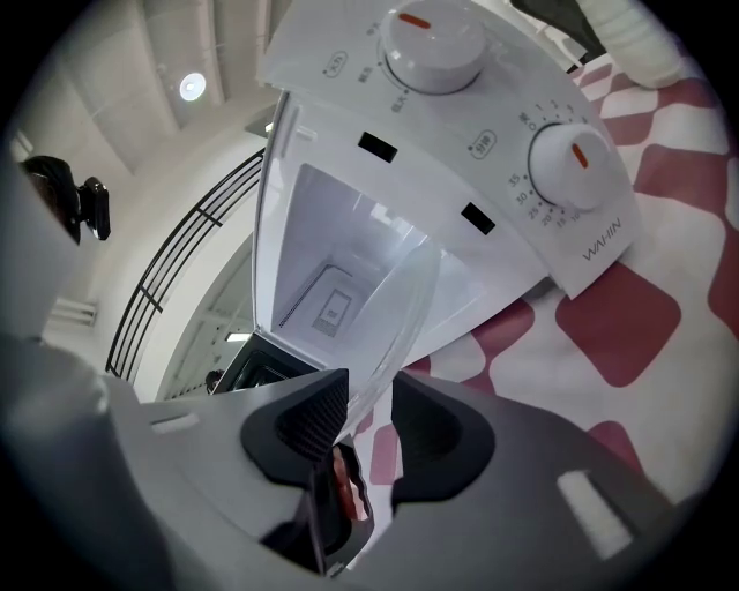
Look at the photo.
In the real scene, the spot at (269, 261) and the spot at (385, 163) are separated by 16.0 cm, point to point.
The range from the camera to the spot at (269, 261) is 18.5 cm.
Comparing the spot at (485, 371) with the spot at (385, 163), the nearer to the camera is the spot at (385, 163).
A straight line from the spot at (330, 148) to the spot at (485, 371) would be 23.3 cm long.
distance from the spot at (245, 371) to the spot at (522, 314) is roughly 39.2 cm
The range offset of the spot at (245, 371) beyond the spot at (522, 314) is 11.2 cm.
